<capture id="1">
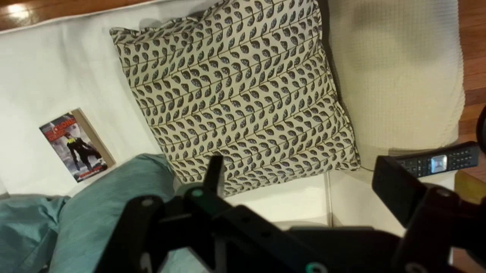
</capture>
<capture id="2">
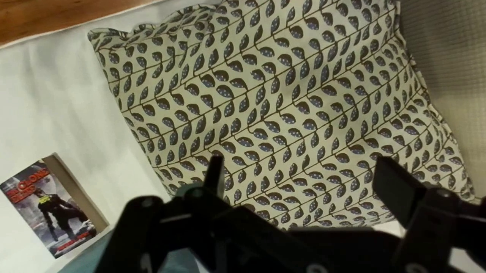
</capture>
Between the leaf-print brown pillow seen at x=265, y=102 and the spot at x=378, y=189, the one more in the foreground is the spot at x=378, y=189.
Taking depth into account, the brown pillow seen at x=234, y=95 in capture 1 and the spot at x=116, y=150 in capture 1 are 40.6 centimetres apart.
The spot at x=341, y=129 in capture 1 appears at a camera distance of 60.3 centimetres.
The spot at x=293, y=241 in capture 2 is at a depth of 7.8 centimetres.
